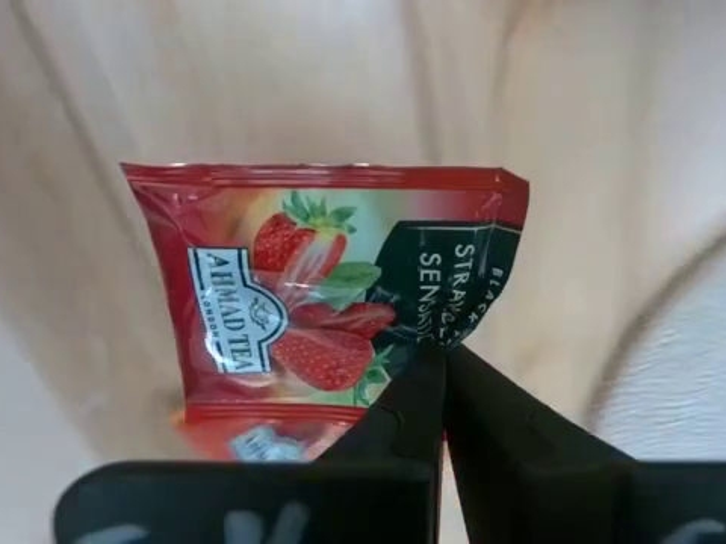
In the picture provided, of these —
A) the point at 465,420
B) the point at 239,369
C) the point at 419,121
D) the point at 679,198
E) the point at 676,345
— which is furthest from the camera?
the point at 676,345

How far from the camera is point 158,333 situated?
5.40 inches

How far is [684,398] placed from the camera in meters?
0.204

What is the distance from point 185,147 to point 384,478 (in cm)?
10.6

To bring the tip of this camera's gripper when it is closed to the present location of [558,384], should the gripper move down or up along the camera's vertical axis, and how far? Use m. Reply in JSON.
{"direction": "down", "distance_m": 0.026}

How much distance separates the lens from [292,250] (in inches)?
3.78

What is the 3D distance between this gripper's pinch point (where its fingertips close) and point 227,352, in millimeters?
47

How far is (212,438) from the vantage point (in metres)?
0.140

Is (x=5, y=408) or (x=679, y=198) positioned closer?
(x=5, y=408)

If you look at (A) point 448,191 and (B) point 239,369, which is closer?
(A) point 448,191

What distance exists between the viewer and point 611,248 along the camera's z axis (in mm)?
169

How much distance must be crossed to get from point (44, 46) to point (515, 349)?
0.159 metres

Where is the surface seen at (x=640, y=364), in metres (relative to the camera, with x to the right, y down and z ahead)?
(0.111, 0.037, 0.188)

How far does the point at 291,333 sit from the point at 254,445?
5.2 centimetres

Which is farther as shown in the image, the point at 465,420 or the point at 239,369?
the point at 239,369

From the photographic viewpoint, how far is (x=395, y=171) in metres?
0.090

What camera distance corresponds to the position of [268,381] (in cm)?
11.4

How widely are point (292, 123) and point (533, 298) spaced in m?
0.100

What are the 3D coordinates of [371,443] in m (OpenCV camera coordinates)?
(0.001, 0.022, 0.063)

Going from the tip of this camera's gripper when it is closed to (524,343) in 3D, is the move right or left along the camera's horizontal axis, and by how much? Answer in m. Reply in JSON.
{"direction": "right", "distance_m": 0.041}

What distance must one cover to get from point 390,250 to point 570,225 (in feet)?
0.304

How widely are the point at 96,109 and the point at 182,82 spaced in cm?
2.0

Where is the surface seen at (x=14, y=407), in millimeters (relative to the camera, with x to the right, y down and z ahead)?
(-92, 36, 135)

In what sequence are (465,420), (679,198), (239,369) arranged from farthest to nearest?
(679,198) > (239,369) > (465,420)

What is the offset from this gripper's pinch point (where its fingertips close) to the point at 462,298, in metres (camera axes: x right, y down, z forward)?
(0.003, -0.014, -0.008)

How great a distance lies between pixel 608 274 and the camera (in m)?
0.173

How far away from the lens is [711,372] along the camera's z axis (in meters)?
0.203
